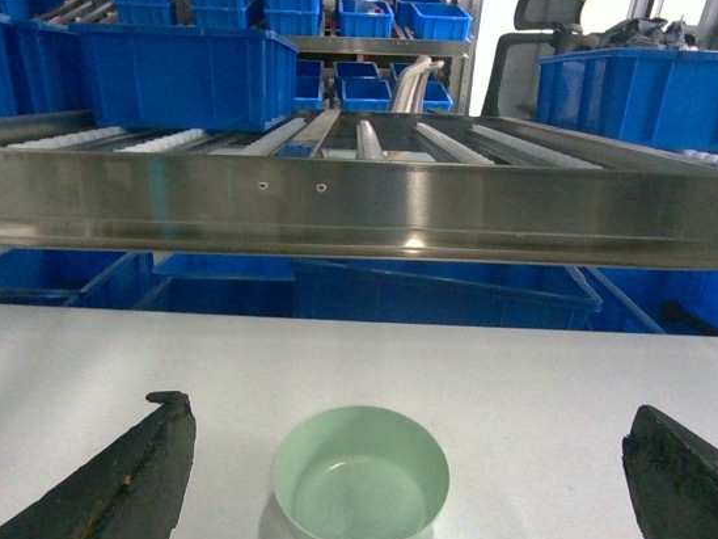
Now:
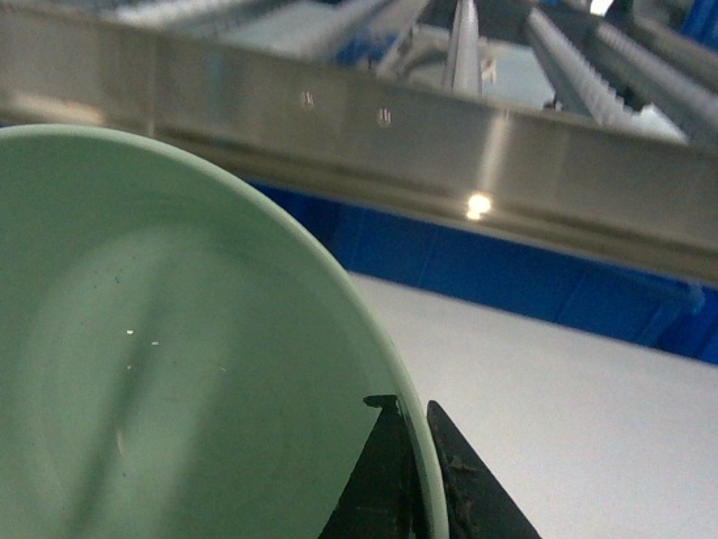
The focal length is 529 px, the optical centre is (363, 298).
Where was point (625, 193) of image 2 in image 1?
[504, 208]
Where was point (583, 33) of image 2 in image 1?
[463, 134]
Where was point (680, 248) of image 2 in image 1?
[555, 241]
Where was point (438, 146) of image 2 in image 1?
[364, 199]
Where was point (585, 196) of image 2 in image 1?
[477, 215]
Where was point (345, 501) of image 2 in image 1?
on the gripper
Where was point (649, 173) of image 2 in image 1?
[515, 190]
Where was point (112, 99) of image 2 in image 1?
[109, 209]
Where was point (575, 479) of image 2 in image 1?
[525, 421]
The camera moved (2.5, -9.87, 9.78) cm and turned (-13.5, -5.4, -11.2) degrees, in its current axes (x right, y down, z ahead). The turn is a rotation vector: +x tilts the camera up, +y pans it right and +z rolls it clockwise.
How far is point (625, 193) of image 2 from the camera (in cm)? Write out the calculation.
Same point in image 1: (504, 208)
Lens distortion: small
With the camera's turn undone = (504, 208) rotated by (13.5, 5.4, 11.2) degrees = (600, 106)
Disparity in y = 106 − 193 = -87 px
Pixels from centre = 106 − 298 = -192 px
Depth = (focal length × move down − pixels from centre × move ahead) ÷ disparity = (529 × (-9.87) − (-192) × 9.78) ÷ (-87) = (-5221.23 − (-1877.76)) ÷ (-87) = -3343.47 ÷ (-87) = 38.4 cm
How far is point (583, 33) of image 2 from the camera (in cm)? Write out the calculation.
Same point in image 1: (463, 134)
Lens distortion: small
With the camera's turn undone = (463, 134) rotated by (13.5, 5.4, 11.2) degrees = (577, 10)
Disparity in y = 10 − 33 = -23 px
Pixels from centre = 10 − 298 = -288 px
Depth = (focal length × move down − pixels from centre × move ahead) ÷ disparity = (529 × (-9.87) − (-288) × 9.78) ÷ (-23) = (-5221.23 − (-2816.64)) ÷ (-23) = -2404.59 ÷ (-23) = 104.5 cm
